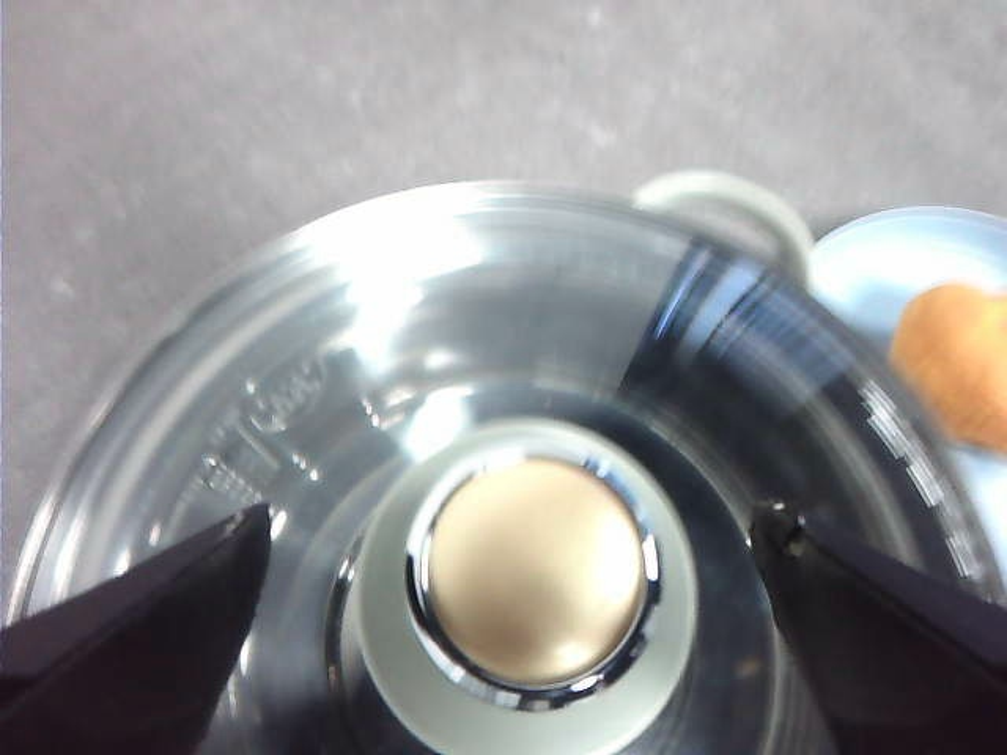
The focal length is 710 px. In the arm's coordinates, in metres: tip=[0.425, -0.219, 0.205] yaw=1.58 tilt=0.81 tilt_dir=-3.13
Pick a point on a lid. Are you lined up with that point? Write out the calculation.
Lid: pixel (420, 318)
Going straight down, the gripper lands at: (514, 522)
Error right in the image ≈ -0.031 m
Error up in the image ≈ 0.088 m
Image right, in the arm's axes = (cos(yaw), sin(yaw)) = (cos(1.58), sin(1.58)) = (-0.009, 1.000)
Image up, in the arm's axes = (-sin(yaw), cos(yaw)) = (-1.000, -0.009)
Move = error right · image right + error up · image up = -0.031 · (-0.009, 1.000) + 0.088 · (-1.000, -0.009) = (-0.088, -0.032) m
Goal = tip + move = (0.425, -0.219) + (-0.088, -0.032) = (0.337, -0.251) m
Length of the move = √((-0.088)² + (-0.032)²) = 0.094 m
Lined up (within 0.02 m)? 0.094 ≥ 0.02, so no
